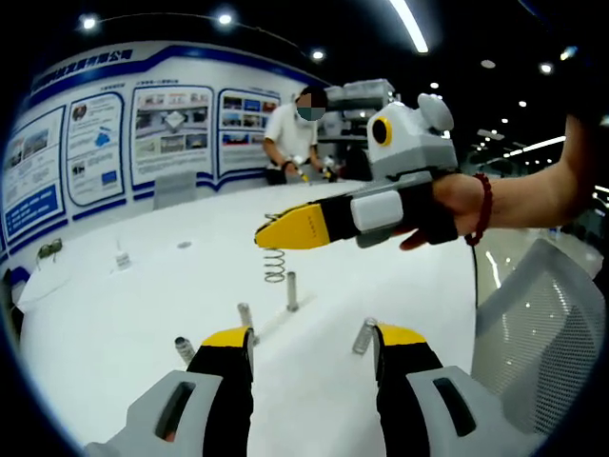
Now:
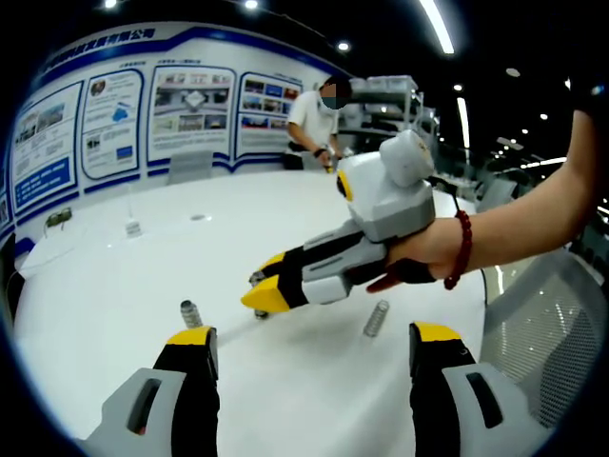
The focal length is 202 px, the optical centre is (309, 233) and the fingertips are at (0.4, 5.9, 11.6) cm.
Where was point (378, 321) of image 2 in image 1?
[366, 337]
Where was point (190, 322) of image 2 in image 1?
[186, 356]
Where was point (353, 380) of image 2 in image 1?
[344, 396]
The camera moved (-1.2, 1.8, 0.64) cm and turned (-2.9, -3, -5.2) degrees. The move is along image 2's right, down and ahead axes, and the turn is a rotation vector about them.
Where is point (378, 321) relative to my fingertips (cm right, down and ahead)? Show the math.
Match in image 1: (366, 337)
Lens distortion: too large to triangulate
Depth: about 20.2 cm
Right of the camera: about 7.8 cm
Down from the camera: about 9.8 cm
Offset = (right, down, depth) - fingertips = (7.8, 9.8, 20.2) - (0.4, 5.9, 11.6) = (7.4, 3.9, 8.6) cm
Between the fingers? no
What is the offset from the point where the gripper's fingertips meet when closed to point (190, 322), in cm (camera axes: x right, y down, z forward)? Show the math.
Match in image 1: (186, 356)
Lens distortion: too large to triangulate
Depth: about 13.9 cm
Right of the camera: about -10.2 cm
Down from the camera: about 7.6 cm
Offset = (right, down, depth) - fingertips = (-10.2, 7.6, 13.9) - (0.4, 5.9, 11.6) = (-10.6, 1.7, 2.3) cm
Between the fingers? no
